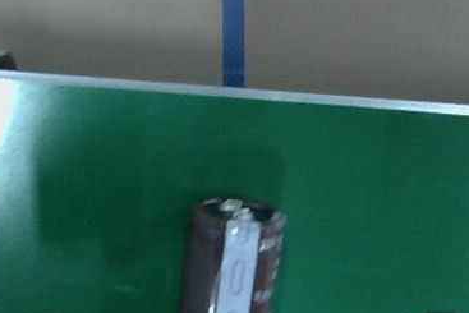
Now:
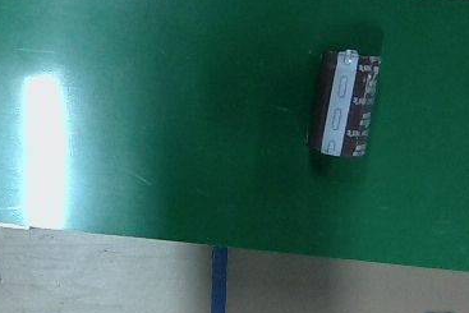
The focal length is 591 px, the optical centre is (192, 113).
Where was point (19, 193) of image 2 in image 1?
out of view
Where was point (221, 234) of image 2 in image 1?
out of view
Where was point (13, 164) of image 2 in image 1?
out of view
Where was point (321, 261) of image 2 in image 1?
out of view
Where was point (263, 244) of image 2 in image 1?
out of view
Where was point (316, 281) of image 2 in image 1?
out of view
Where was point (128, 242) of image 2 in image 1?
out of view
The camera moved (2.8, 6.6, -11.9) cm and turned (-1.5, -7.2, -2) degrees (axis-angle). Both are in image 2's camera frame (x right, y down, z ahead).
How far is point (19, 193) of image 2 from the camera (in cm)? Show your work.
In image 1: out of view, so can't triangulate
Estimated depth ≈ 33.0 cm
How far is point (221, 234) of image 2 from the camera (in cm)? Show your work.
In image 1: out of view, so can't triangulate
Estimated depth ≈ 33.3 cm
